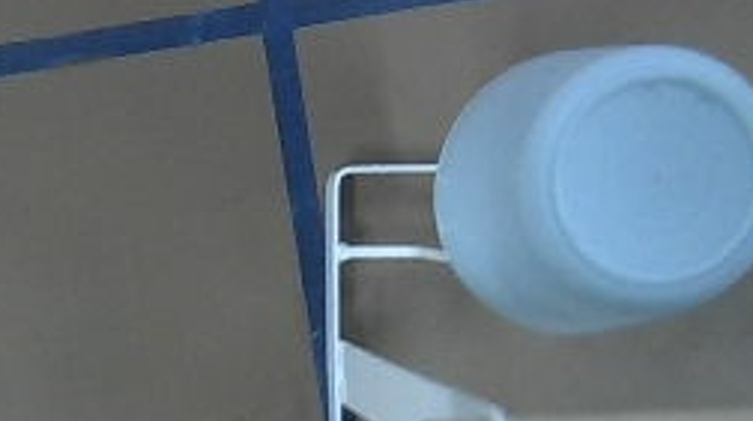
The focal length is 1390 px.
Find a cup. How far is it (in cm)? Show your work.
Pixel: (608, 192)
Opposite edges: (596, 48), (624, 327)
Size in the image = sqrt((624 - 596)**2 + (327 - 48)**2) = 280 px
Real size ~ 6.2 cm
Depth = focal length * real size / size in the image = 1390 * 6.2 / 280 = 30.8 cm
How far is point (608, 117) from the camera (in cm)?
29.7
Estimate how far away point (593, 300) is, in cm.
30.8
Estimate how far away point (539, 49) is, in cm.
45.4
